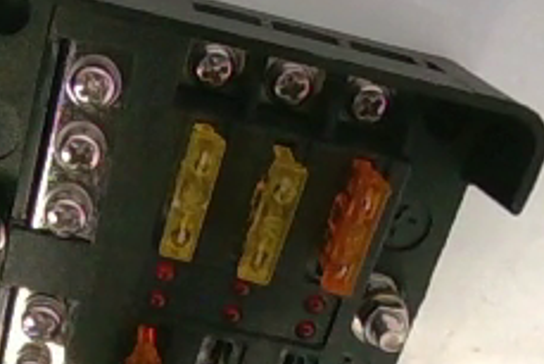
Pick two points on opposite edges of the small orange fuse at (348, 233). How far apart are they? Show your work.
True span: about 2.0 cm
Opposite edges: (326, 291), (374, 166)
Apparent span = sqrt((374 - 326)^2 + (291 - 166)^2) = 134 px
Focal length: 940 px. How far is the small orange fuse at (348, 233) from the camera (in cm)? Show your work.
Distance from the camera = focal length * true span / apparent span = 940 * 2.0 / 134 = 14.0 cm
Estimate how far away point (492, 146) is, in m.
0.141
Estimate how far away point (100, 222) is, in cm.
14.3
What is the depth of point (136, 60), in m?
0.133
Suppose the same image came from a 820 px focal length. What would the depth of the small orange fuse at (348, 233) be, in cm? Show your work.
Distance from the camera = focal length * true span / apparent span = 820 * 2.0 / 134 = 12.2 cm
